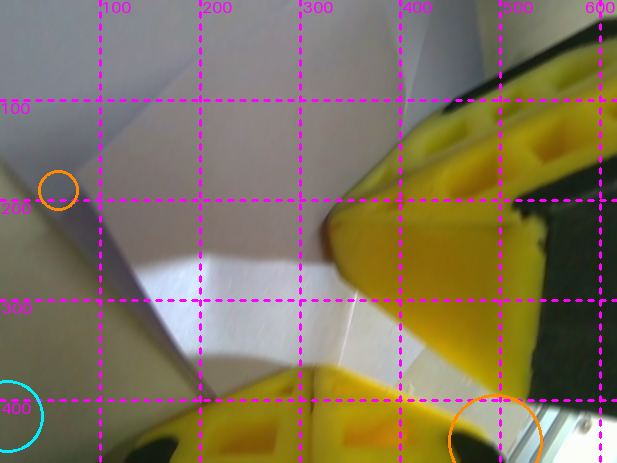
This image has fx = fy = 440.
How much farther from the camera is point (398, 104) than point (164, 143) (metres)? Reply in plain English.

Relative to point (164, 143), point (398, 104) is further back by 0.03m.

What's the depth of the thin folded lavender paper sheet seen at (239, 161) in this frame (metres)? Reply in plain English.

The camera sees the thin folded lavender paper sheet seen at (239, 161) at a depth of 0.07m.

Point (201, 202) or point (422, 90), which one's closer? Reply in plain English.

Measured from the camera, the closer of point (422, 90) and point (201, 202) is point (201, 202).

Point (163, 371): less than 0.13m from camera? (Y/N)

Y

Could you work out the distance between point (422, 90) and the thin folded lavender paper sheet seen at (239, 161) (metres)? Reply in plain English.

A straight line from point (422, 90) to the thin folded lavender paper sheet seen at (239, 161) would be 0.05m long.

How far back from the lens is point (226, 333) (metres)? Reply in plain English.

Relative to the camera, point (226, 333) sits at a depth of 0.08m.

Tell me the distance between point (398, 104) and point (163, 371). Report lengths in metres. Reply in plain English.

Measured point to point, point (398, 104) and point (163, 371) are 0.07m apart.

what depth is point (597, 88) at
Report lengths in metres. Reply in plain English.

Seen from the camera, point (597, 88) lies at a depth of 0.07m.

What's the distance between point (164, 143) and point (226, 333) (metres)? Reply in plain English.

Point (226, 333) lies at a distance from point (164, 143) of about 0.03m.

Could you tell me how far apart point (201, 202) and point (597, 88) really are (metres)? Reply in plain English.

A straight line from point (201, 202) to point (597, 88) would be 0.06m long.

